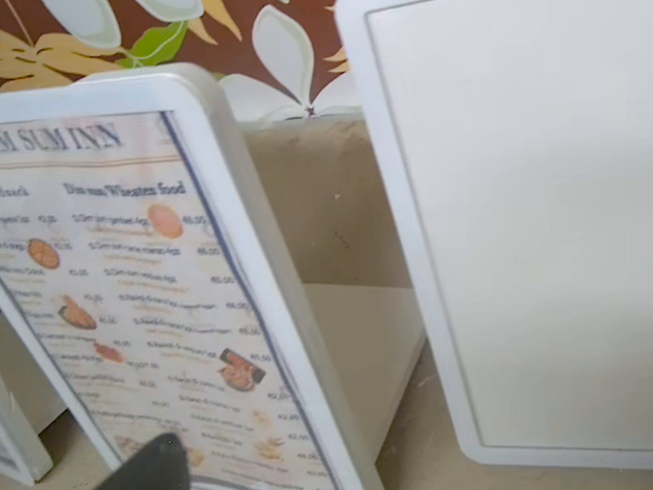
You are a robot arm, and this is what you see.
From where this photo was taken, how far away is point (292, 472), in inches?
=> 11.3 in
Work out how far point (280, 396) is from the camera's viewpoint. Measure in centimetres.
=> 25.5 cm
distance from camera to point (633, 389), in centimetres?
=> 22.9 cm
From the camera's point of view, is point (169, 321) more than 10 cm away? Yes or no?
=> yes
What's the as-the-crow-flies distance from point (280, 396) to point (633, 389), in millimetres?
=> 149 mm
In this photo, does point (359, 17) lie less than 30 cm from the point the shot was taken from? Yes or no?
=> yes
